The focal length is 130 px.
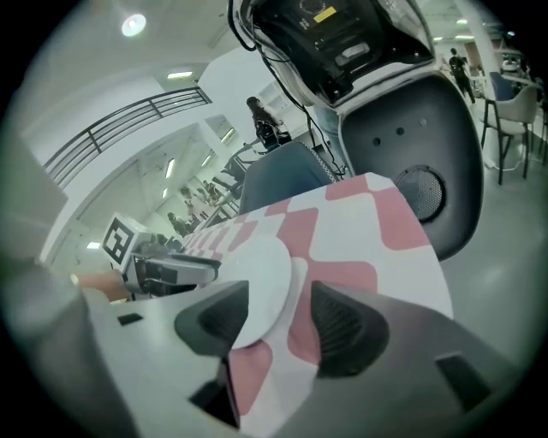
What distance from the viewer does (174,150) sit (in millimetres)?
2953

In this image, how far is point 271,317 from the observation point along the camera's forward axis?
0.103 meters

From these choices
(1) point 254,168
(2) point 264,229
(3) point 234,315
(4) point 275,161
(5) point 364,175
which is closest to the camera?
(3) point 234,315

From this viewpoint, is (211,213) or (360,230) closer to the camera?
(360,230)

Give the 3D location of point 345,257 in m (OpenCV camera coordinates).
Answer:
(0.064, 0.037, 0.113)

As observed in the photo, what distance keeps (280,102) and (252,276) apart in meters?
3.357

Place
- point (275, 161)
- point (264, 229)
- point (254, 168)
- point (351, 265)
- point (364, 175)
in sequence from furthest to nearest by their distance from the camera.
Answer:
point (254, 168) → point (275, 161) → point (264, 229) → point (364, 175) → point (351, 265)

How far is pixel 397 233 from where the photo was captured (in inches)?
3.67

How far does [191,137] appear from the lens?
3104 mm

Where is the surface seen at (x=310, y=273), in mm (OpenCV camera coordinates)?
(32, 56, 125)

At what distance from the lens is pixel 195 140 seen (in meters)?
3.512

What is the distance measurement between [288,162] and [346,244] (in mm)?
330

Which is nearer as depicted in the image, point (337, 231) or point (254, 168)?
point (337, 231)

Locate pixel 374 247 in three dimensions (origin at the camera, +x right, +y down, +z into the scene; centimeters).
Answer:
(8.7, 2.6, 10.1)

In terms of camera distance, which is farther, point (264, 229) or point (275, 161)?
point (275, 161)

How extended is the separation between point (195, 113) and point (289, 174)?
3.678 m

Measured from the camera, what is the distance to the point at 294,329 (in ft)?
0.300

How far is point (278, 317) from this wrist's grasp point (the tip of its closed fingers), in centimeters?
4.3

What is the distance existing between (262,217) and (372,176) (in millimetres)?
222

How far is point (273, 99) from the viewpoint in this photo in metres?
2.250

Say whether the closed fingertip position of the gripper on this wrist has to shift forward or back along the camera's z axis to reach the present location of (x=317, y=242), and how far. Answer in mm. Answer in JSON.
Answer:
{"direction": "forward", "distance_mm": 41}

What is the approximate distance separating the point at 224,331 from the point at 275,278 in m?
0.078

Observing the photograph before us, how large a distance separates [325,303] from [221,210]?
3164mm

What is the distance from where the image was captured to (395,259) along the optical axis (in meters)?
0.082

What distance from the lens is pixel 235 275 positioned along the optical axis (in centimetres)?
18.3

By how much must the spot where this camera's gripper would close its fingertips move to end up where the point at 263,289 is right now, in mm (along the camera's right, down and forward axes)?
(-11, 28, 30)

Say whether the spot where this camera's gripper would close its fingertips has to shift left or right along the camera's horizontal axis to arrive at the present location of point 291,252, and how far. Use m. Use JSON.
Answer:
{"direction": "right", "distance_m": 0.023}
